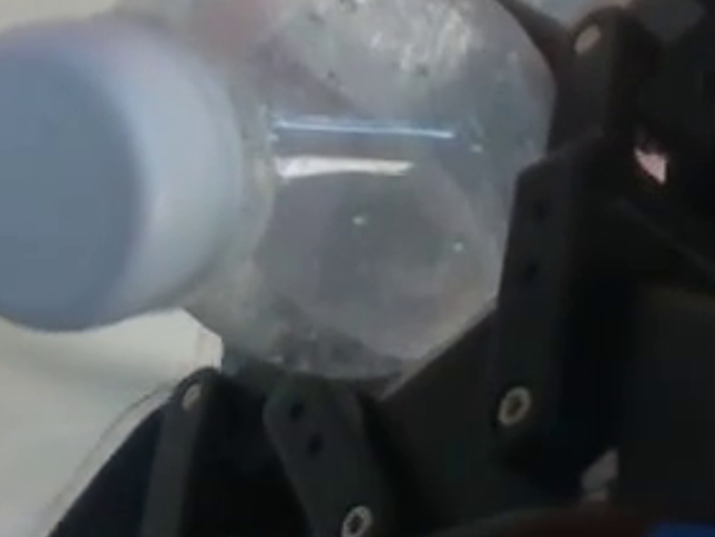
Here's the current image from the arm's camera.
the spot at pixel x=69, y=479 distance to camera	30.9 inches
distance between the spot at pixel x=75, y=449 and the spot at pixel x=16, y=6	13.2 inches
closer one (the spot at pixel x=16, y=6, the spot at pixel x=75, y=449)	The spot at pixel x=16, y=6
lens-to-spot at pixel x=39, y=380 distance	26.8 inches
